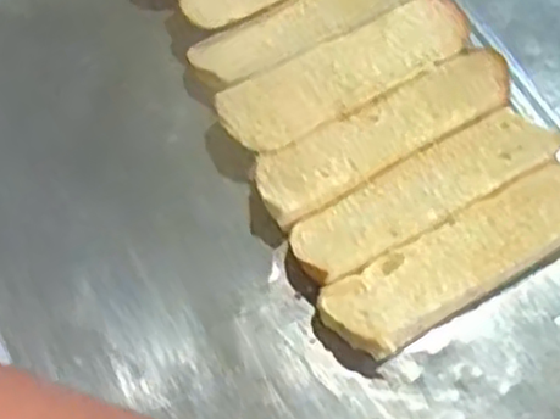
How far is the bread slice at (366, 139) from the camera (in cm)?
46.9
